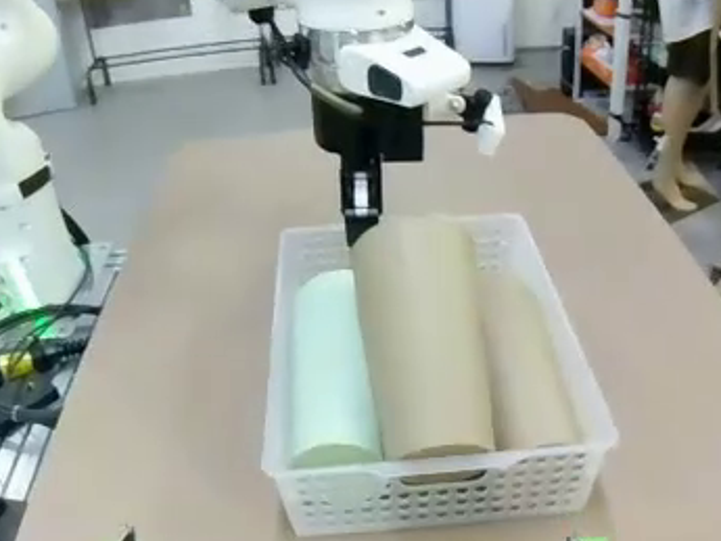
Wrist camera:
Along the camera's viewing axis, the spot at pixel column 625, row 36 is 2.777 m out.
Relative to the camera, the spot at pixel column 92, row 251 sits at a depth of 1.066 m.
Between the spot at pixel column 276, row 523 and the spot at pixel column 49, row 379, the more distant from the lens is the spot at pixel column 49, row 379.
